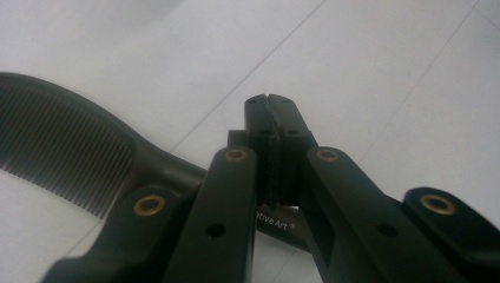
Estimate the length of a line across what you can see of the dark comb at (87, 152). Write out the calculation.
True span ≈ 5.0 cm
Opposite edges: (65, 199), (107, 113)
Span in pixels = √((107 - 65)² + (199 - 113)²) = 96 px
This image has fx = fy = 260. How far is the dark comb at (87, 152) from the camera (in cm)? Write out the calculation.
Depth = focal length · true span / span in pixels = 260 · 5.0 / 96 = 13.5 cm
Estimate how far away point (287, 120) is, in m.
0.097
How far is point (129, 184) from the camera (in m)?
0.134
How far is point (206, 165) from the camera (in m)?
0.149
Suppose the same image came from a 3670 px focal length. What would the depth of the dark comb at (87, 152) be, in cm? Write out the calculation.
Depth = focal length · true span / span in pixels = 3670 · 5.0 / 96 = 191.1 cm
